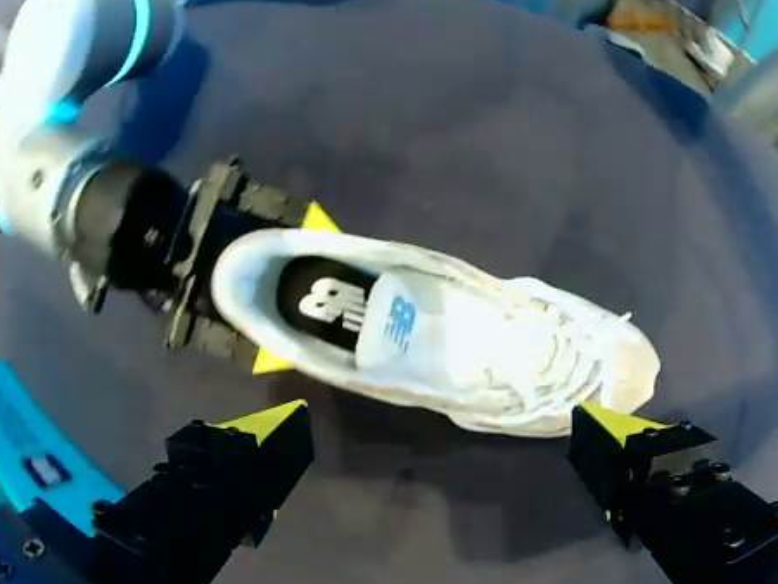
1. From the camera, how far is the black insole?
Around 233 millimetres.
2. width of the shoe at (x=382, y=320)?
Around 78 millimetres.
